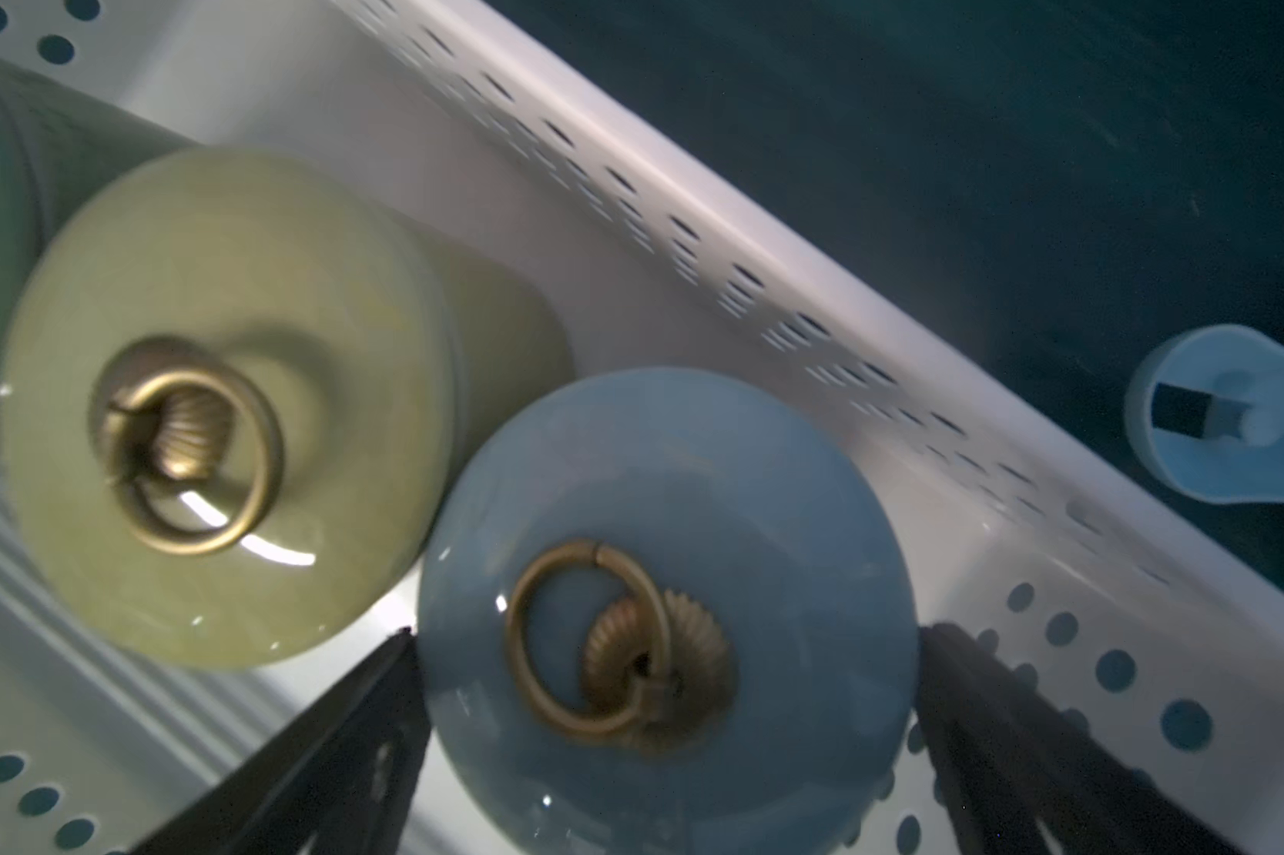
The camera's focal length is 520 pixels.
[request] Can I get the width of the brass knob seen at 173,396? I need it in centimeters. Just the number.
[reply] 2.3
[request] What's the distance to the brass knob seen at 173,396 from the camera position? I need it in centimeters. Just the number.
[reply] 7.2
